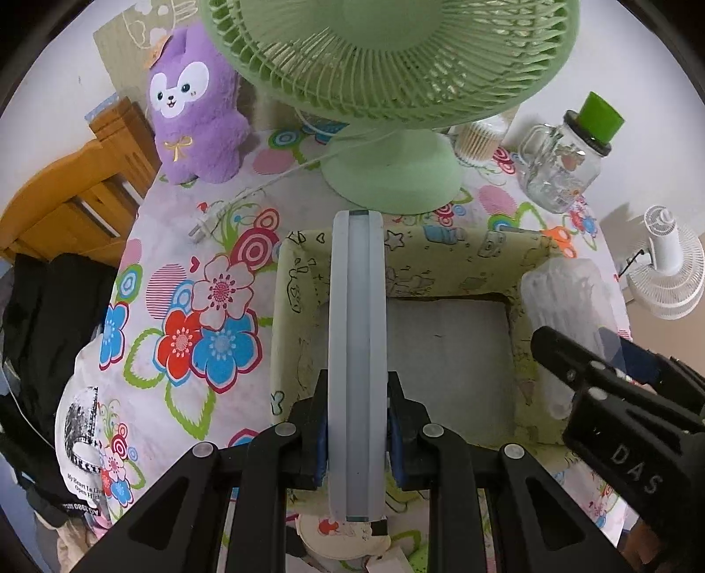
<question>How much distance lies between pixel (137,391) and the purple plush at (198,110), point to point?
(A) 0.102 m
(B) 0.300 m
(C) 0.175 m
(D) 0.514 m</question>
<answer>B</answer>
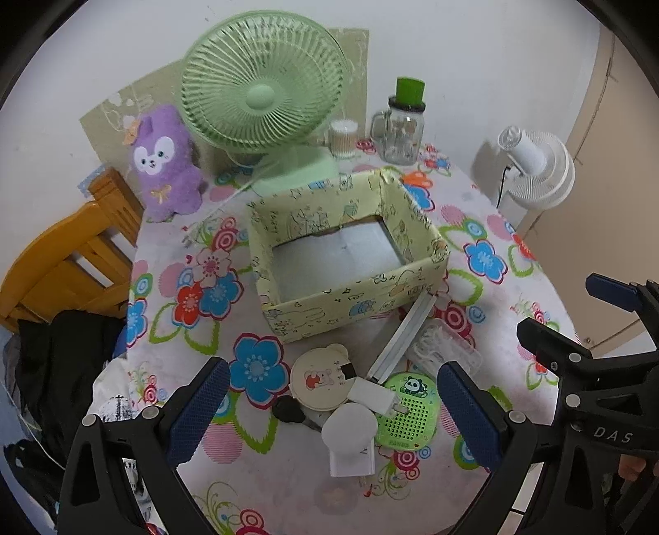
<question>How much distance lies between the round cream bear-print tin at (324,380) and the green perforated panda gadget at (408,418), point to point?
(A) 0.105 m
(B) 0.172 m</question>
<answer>A</answer>
